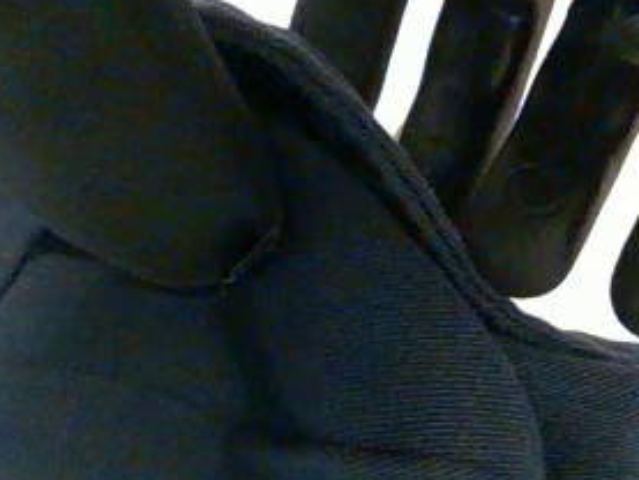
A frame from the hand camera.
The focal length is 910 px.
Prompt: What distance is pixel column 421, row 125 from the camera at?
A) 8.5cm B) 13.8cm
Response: B

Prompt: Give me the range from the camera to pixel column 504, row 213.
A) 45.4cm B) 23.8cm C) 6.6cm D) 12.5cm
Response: D

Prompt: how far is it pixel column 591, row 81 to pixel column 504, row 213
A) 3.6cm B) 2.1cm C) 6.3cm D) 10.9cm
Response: B

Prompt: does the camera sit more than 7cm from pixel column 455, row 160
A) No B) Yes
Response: B

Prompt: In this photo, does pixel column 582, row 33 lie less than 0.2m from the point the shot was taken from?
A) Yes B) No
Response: A

